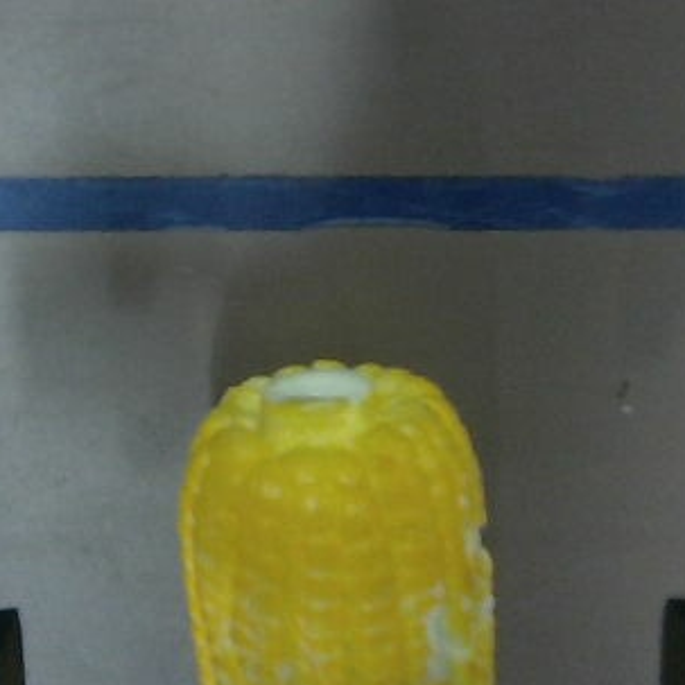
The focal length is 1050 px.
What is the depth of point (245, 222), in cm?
18.6
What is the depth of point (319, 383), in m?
0.171
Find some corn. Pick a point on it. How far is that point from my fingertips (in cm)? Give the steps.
Where the fingertips would meet: pixel (333, 629), depth: about 16.0 cm
Corn: pixel (333, 557), depth: about 15.4 cm
Ahead = object depth - fingertip depth = 15.4 - 16.0 = -0.6 cm
Right of the fingertips: about 0.0 cm
Down from the fingertips: about -1.3 cm
Distance = sqrt(ahead^2 + right^2 + down^2) = sqrt((-0.6)^2 + 0.0^2 + (-1.3)^2) = 1.4 cm
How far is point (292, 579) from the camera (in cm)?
15.5
